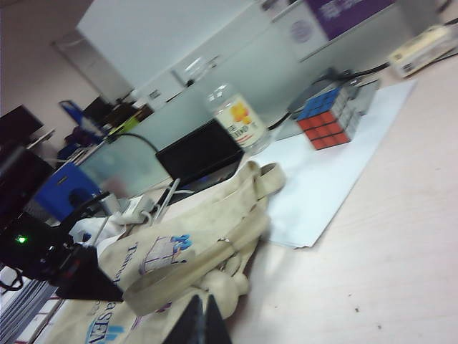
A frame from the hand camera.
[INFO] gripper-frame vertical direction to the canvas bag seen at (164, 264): down
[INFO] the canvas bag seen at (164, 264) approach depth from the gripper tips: 24.5 cm
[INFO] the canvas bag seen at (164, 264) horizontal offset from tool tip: 8.8 cm to the left
